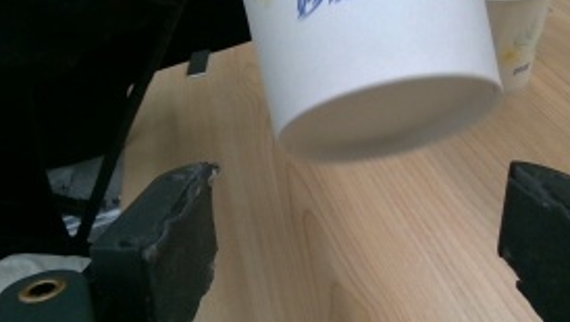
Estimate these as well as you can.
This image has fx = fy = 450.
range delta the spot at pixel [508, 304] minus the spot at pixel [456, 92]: 4.4in
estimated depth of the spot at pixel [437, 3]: 3.7in
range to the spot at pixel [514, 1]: 10.7in
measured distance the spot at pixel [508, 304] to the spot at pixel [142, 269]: 7.9in
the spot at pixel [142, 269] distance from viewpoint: 2.7in
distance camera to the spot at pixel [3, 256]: 13.4in
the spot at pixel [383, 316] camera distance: 8.8in
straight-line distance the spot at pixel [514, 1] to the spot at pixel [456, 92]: 8.6in
